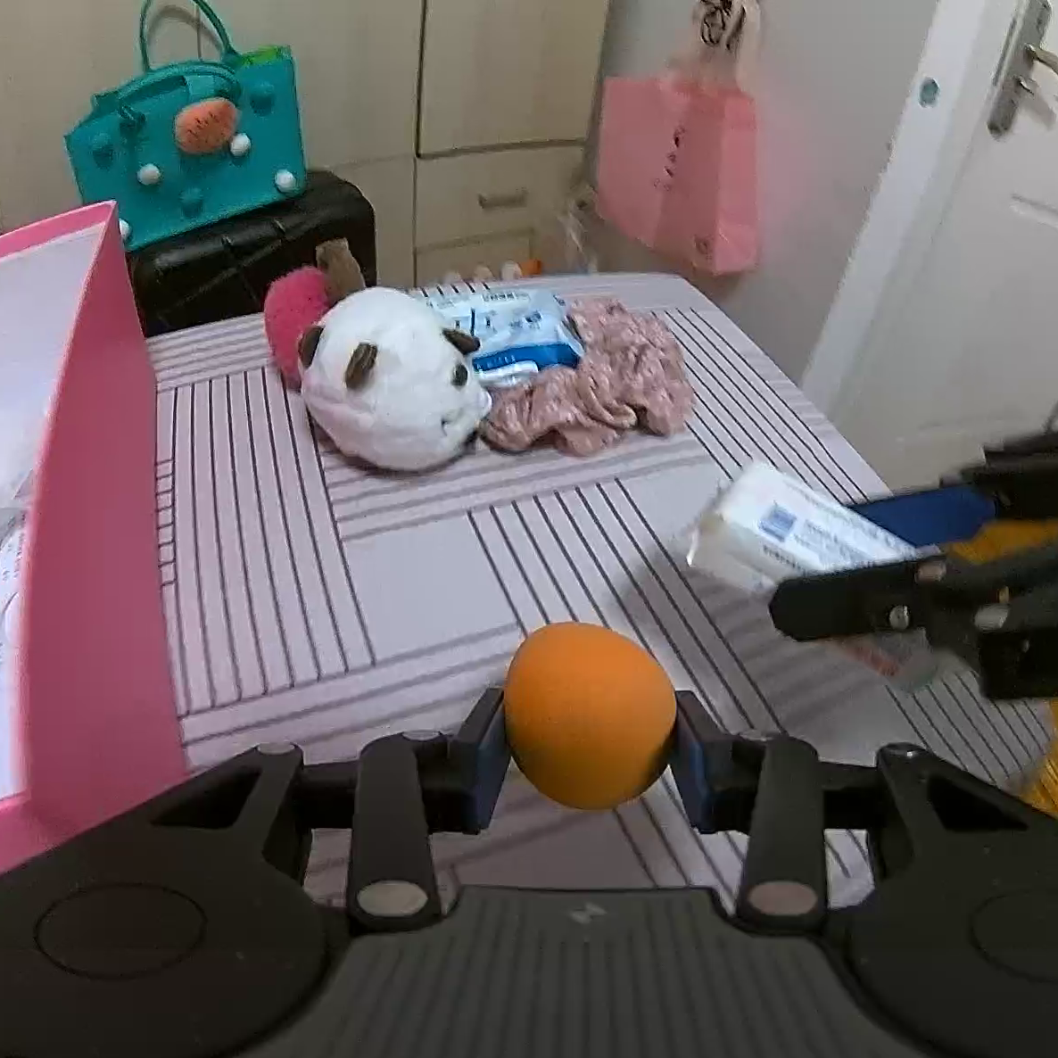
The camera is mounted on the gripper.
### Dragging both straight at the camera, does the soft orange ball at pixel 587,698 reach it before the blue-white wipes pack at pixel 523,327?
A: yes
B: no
A

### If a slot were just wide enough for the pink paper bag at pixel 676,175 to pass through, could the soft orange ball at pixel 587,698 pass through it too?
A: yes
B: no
A

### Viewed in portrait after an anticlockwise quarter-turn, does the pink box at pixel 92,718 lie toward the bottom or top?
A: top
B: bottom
B

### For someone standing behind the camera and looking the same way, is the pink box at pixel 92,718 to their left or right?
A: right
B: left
B

